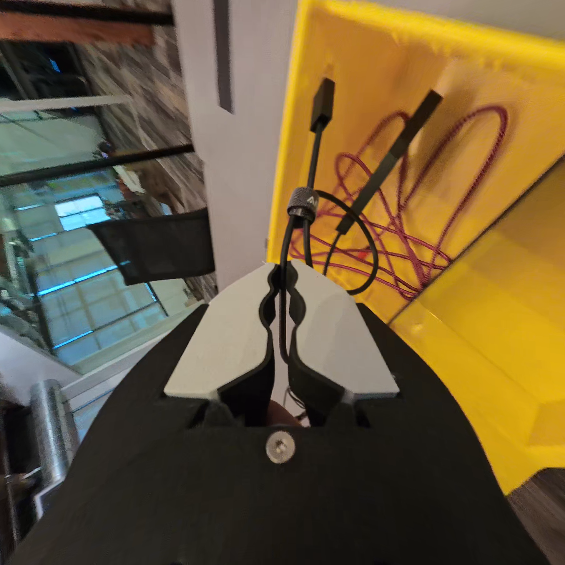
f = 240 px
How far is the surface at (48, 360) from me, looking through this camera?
That's 347.7 centimeters.

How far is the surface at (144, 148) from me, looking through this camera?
That's 363.4 centimeters.

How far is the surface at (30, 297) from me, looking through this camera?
That's 455.4 centimeters.

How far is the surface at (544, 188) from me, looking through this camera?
That's 15.3 centimeters.

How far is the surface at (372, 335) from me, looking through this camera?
That's 8.0 centimeters.

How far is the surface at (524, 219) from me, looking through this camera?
That's 16.7 centimeters.

